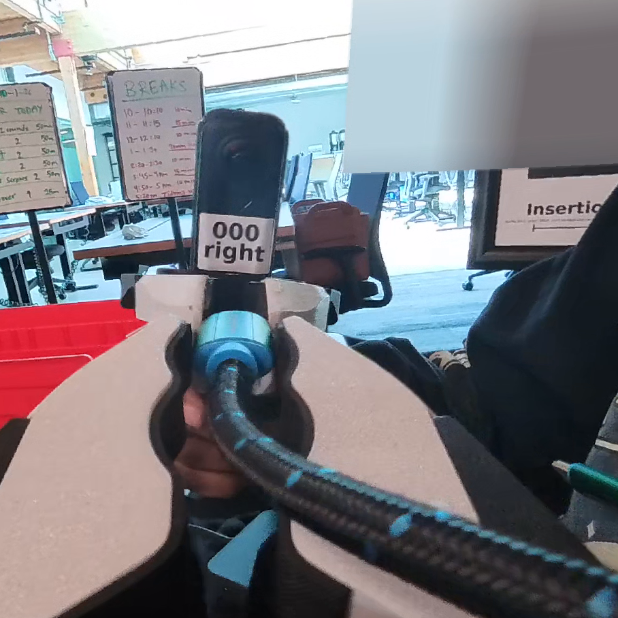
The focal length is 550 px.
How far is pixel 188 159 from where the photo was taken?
5.049 ft

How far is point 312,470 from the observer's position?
2.98 inches

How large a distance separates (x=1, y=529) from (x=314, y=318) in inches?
4.61

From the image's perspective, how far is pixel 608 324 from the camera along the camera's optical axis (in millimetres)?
326

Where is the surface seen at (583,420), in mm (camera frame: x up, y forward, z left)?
(-66, 324, -148)

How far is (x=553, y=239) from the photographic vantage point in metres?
0.601

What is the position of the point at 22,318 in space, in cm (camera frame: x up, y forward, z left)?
(-1.5, 61.7, 34.9)

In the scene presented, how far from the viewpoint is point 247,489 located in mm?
243

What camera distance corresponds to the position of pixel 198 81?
1.498 m

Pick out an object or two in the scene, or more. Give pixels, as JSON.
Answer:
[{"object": "black braided HDMI cable", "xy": [467, 552]}]

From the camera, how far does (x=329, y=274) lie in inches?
86.70

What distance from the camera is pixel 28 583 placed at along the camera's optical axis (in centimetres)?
6.0
